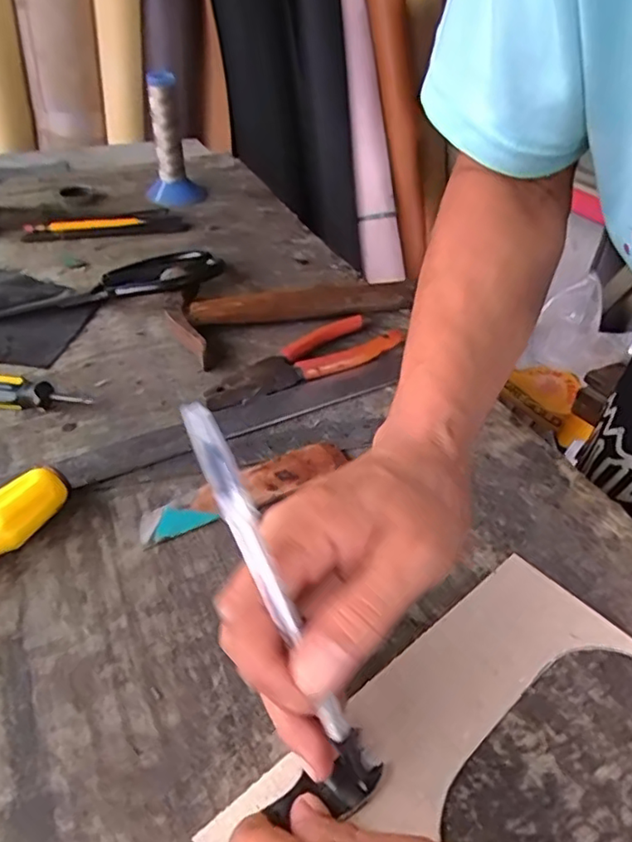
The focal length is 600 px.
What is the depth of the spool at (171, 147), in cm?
67.6
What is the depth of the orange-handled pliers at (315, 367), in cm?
45.0
